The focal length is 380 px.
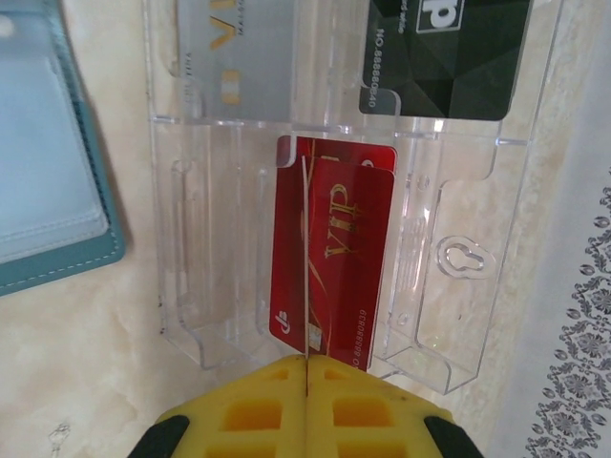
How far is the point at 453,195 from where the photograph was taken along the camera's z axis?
0.962ft

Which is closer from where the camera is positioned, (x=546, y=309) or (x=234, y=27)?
(x=234, y=27)

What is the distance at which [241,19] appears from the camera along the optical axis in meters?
0.123

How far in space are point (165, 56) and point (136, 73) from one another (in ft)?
0.042

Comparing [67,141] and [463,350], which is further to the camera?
[463,350]

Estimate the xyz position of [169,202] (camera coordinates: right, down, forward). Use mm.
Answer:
(-57, -13, 157)

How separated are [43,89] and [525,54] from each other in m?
0.338

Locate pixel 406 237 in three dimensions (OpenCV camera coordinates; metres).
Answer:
(0.072, 0.003, 0.270)

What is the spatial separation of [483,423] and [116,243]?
1.725ft

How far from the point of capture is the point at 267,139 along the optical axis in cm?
17.8

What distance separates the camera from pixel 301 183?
146mm

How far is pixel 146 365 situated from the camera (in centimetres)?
17.1

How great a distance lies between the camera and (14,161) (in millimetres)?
114

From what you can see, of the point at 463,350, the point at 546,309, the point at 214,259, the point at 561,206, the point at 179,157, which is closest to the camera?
the point at 179,157

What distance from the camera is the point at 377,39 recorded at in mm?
135

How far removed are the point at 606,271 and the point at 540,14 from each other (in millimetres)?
301

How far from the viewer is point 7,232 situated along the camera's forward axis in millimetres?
117

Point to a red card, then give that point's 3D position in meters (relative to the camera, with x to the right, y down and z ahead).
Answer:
(329,259), at (0.009, 0.010, 0.144)
